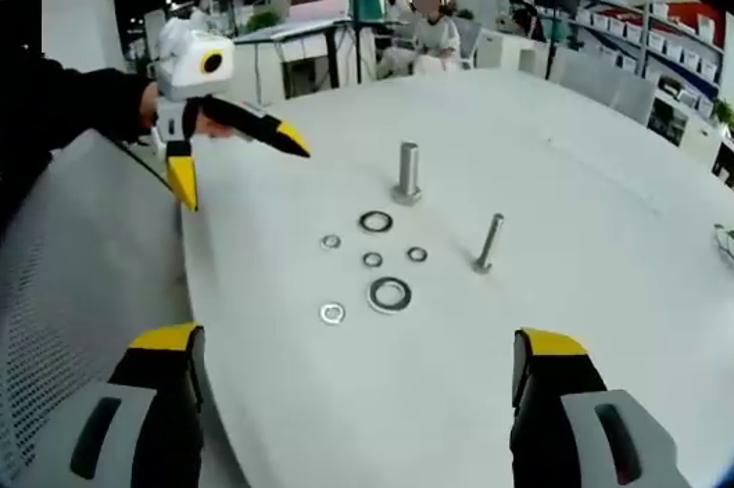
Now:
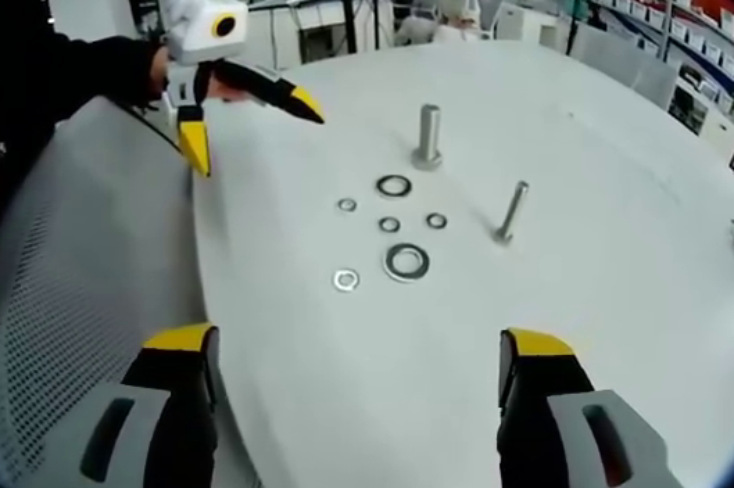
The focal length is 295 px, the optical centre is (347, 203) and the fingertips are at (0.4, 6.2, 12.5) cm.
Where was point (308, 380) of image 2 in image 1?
[299, 410]
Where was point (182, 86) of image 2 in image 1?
[171, 122]
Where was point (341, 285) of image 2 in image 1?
[328, 319]
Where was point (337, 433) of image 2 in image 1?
[329, 459]
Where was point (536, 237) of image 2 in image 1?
[515, 266]
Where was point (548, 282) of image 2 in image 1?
[527, 307]
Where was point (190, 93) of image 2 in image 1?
[179, 129]
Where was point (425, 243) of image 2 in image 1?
[406, 276]
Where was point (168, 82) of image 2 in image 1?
[157, 117]
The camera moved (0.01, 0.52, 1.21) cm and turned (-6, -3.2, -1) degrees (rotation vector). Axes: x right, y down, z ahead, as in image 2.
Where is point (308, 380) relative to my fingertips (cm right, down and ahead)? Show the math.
Match in image 1: (299, 410)
Lens distortion: too large to triangulate
Depth ≈ 16.0 cm
Right of the camera ≈ -2.4 cm
Down from the camera ≈ 11.1 cm
From the fingertips = (right, down, depth) − fingertips = (-2.4, 11.1, 16.0) − (0.4, 6.2, 12.5) = (-2.8, 4.9, 3.5) cm
If I closed now, would that point be between the fingertips? no
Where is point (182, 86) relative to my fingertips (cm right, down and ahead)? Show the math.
Match in image 1: (171, 122)
Lens distortion: too large to triangulate
Depth ≈ 22.2 cm
Right of the camera ≈ -15.0 cm
Down from the camera ≈ -10.6 cm
From the fingertips = (right, down, depth) − fingertips = (-15.0, -10.6, 22.2) − (0.4, 6.2, 12.5) = (-15.4, -16.8, 9.7) cm
If I closed now, would that point be between the fingertips? no
